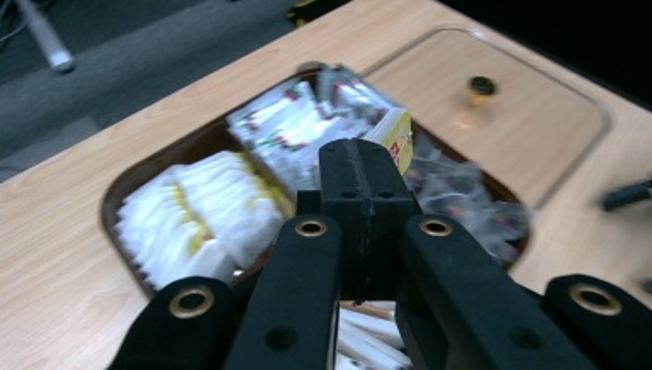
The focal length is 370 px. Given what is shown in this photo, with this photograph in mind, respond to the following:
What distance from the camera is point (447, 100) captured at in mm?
431

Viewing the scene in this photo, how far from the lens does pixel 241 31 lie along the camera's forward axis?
1658 millimetres

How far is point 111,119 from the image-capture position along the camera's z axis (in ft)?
4.437

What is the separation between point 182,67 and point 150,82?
0.474 feet

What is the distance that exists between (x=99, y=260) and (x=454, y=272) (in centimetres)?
33.7

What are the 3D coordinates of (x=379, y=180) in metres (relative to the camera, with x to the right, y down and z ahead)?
(0.014, -0.001, 0.098)

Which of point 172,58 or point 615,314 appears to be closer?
point 615,314

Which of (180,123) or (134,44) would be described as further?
(134,44)

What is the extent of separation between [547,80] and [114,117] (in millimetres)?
1397

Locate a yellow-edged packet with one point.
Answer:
(398, 134)

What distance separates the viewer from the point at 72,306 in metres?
0.295

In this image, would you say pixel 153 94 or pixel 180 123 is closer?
pixel 180 123

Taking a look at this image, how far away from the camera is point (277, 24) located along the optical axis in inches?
66.47

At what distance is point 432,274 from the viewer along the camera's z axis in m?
0.067

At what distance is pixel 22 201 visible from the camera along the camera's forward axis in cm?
34.8

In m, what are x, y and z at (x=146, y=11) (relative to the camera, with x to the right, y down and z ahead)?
(-0.858, -0.834, 1.742)

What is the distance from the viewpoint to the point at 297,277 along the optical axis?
0.065 metres

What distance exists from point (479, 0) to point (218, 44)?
3.930ft
